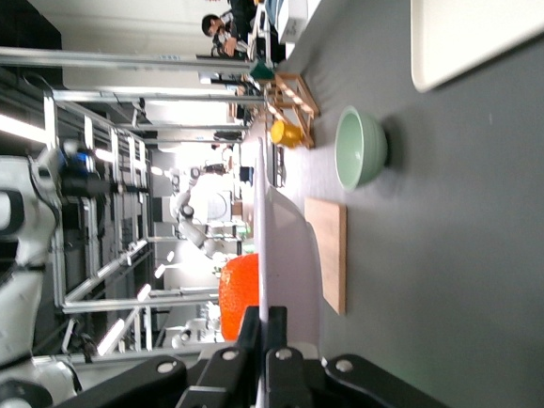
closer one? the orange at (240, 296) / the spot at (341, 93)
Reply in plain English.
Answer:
Pretty sure it's the orange at (240, 296).
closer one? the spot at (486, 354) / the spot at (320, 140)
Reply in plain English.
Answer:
Pretty sure it's the spot at (486, 354).
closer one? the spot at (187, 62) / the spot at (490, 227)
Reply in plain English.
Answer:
Pretty sure it's the spot at (490, 227).
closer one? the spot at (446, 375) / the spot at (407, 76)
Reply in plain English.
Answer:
Pretty sure it's the spot at (446, 375).
